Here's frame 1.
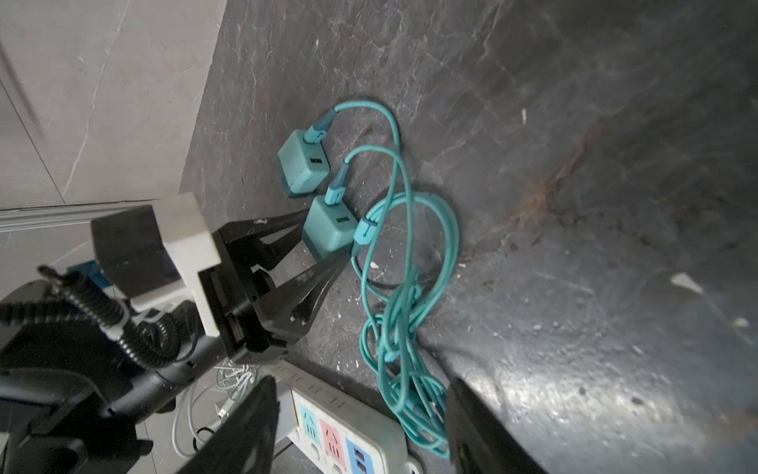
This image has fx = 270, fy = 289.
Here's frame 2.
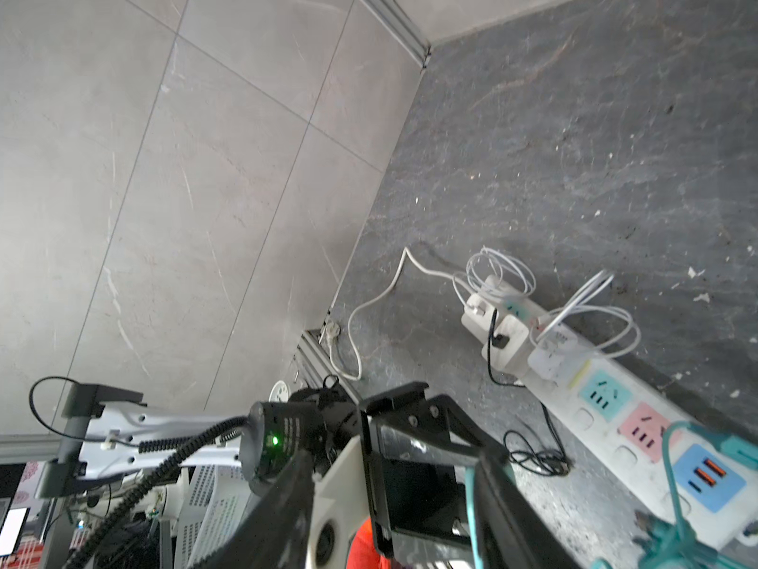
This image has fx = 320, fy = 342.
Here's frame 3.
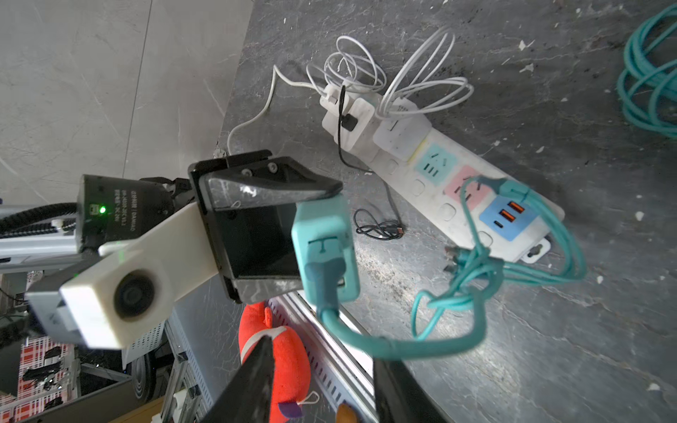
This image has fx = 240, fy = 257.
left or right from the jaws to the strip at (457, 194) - Right
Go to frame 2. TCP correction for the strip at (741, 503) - 0.263 m to the right, then 0.157 m down
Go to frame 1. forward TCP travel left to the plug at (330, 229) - 0.124 m
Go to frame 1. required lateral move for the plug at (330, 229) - Left
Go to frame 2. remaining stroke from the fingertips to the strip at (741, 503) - 0.080 m
